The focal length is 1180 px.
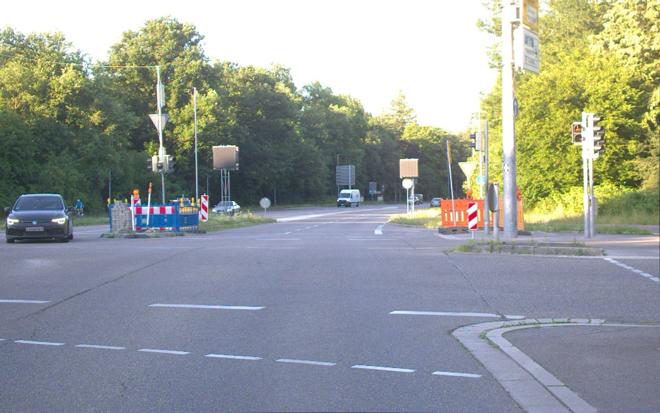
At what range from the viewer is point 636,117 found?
63777 mm

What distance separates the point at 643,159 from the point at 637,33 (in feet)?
24.6

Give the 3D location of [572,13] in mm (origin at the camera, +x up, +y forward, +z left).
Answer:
(12336, 77518, -16080)

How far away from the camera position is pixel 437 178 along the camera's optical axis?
72.7m

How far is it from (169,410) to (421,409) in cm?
170

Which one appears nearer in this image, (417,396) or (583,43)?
(417,396)

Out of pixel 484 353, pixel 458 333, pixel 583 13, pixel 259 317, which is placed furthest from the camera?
pixel 583 13

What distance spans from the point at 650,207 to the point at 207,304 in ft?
123

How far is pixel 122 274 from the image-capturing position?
1935 cm

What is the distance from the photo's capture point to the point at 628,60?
204 feet

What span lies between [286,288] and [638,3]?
5519 centimetres

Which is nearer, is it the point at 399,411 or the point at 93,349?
the point at 399,411

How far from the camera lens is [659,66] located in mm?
63209

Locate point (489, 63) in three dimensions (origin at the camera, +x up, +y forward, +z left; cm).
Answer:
(909, 7780, -1070)

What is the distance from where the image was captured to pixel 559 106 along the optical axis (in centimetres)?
6221

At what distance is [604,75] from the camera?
62.2 m

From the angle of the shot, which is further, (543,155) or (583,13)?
(583,13)

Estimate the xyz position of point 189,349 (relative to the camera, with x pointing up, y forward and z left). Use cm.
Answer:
(-132, 1069, 126)

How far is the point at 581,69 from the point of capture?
212 feet

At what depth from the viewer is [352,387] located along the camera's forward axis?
8.70 meters

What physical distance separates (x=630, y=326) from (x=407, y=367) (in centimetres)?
354

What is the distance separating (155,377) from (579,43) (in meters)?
71.7

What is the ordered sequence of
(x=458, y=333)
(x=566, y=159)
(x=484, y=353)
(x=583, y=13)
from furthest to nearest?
1. (x=583, y=13)
2. (x=566, y=159)
3. (x=458, y=333)
4. (x=484, y=353)
